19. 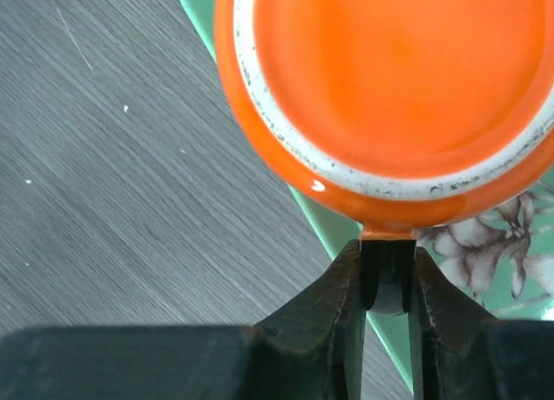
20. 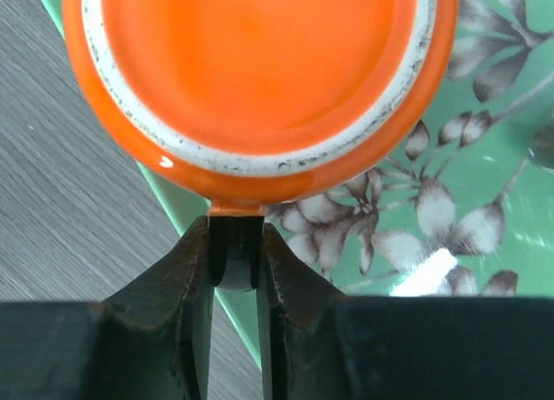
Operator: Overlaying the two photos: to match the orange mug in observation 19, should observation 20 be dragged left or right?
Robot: Right
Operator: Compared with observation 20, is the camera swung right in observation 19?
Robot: No
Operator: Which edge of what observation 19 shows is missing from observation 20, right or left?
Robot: Left
